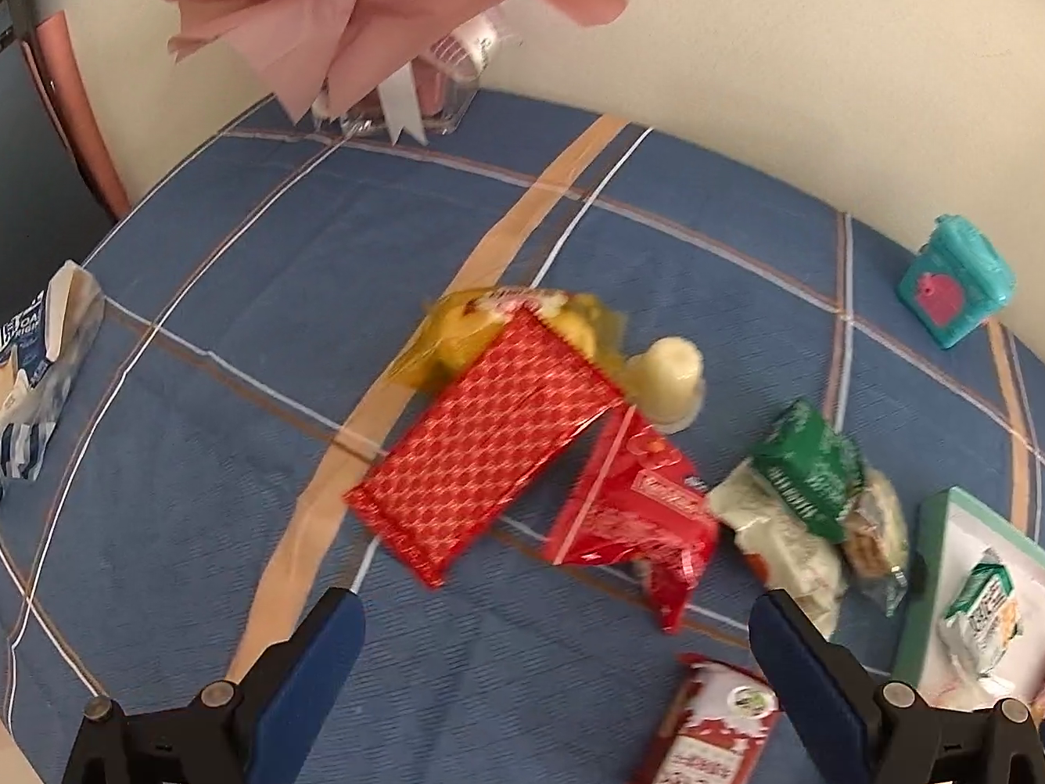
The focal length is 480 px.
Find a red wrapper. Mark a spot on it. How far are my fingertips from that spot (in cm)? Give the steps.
Where the fingertips would meet: at (552, 584), depth ≈ 13.1 cm
Red wrapper: at (637, 523), depth ≈ 17.4 cm
Ahead = object depth - fingertip depth = 17.4 - 13.1 = 4.3 cm
Right of the fingertips ≈ 3.1 cm
Down from the fingertips ≈ -1.1 cm
Total distance = sqrt(ahead^2 + right^2 + down^2) = sqrt(4.3^2 + 3.1^2 + (-1.1)^2) = 5.4 cm
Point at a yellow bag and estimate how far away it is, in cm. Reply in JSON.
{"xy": [459, 328], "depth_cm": 20.8}
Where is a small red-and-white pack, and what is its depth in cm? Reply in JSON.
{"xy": [701, 750], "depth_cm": 16.1}
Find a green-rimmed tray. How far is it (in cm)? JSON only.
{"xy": [928, 547], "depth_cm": 21.0}
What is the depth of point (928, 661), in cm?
19.8
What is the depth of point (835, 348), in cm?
27.1
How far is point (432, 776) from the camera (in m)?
0.168
